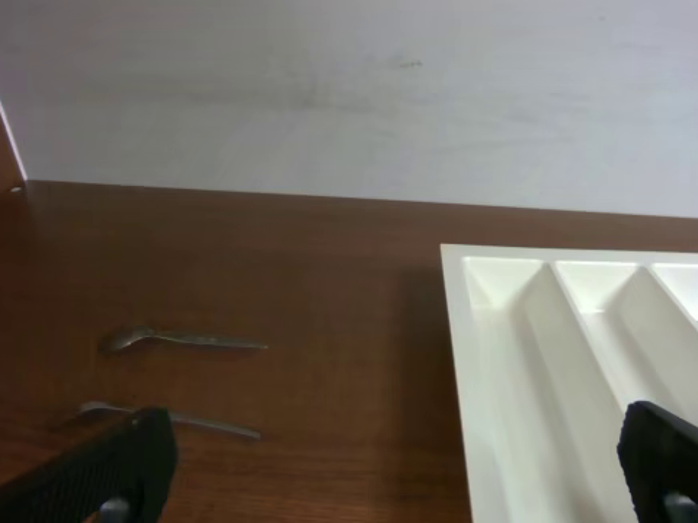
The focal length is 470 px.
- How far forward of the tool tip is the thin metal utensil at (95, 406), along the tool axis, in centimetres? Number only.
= 16.6
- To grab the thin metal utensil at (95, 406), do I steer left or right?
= left
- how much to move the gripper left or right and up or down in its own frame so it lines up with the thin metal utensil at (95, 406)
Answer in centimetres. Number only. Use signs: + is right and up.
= (-20.3, -15.0)
